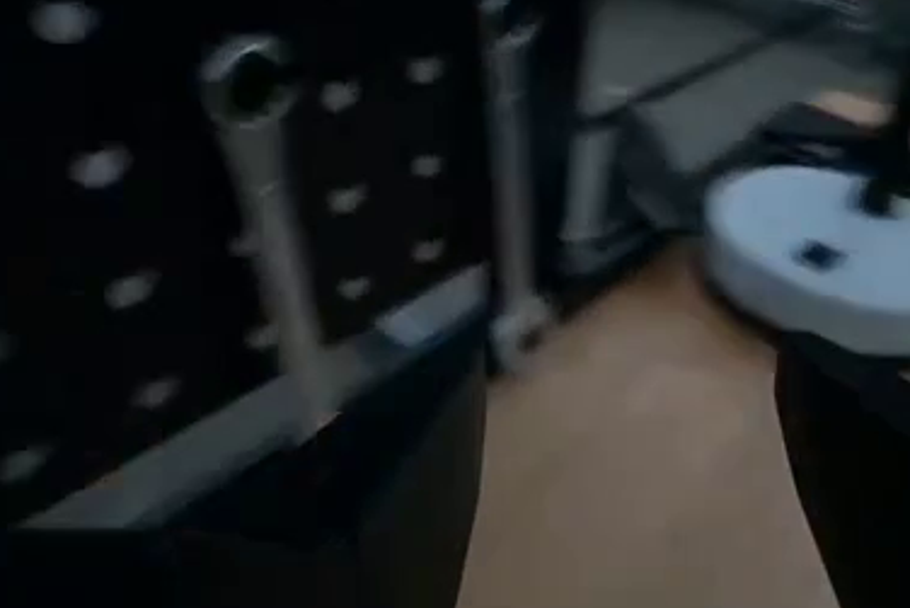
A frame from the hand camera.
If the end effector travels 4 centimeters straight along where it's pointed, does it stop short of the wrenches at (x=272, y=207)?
yes
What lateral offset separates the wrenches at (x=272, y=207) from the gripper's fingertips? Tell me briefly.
Best guess: 8.2 centimeters to the left.
